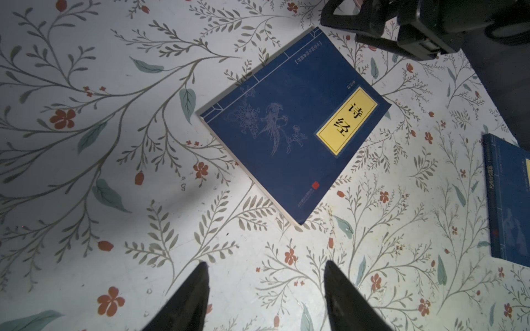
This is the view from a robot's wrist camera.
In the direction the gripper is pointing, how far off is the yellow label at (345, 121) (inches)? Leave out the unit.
5.8
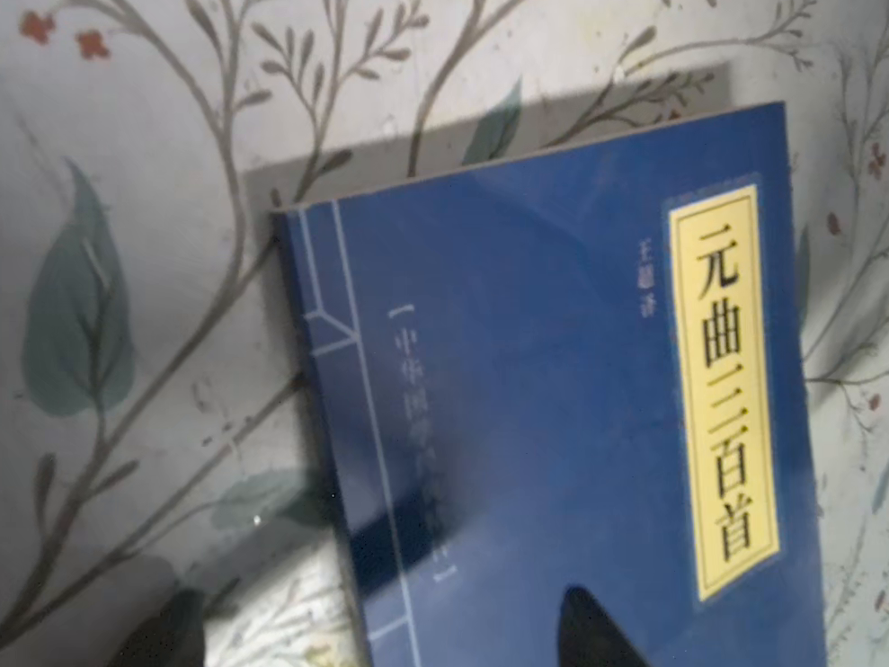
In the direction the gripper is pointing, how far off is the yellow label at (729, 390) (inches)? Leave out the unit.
1.9
